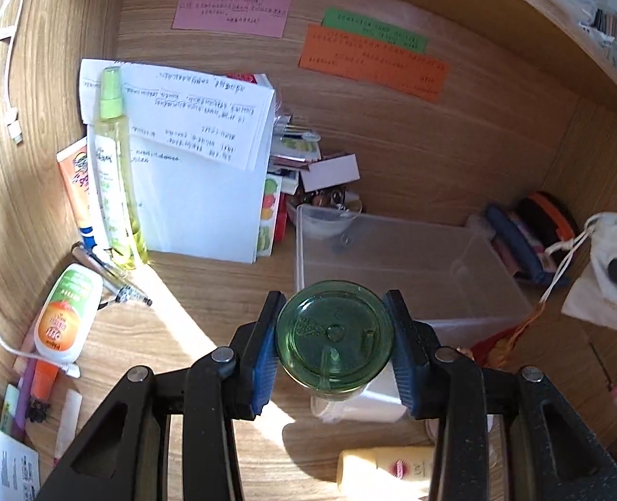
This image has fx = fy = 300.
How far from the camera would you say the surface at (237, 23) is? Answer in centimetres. 27.6 cm
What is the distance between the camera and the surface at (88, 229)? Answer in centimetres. 28.0 cm
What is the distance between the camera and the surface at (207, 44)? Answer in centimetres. 29.0 cm
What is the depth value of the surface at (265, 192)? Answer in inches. 12.3 in
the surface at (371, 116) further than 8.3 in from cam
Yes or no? Yes
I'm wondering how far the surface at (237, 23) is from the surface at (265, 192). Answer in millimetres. 221 mm
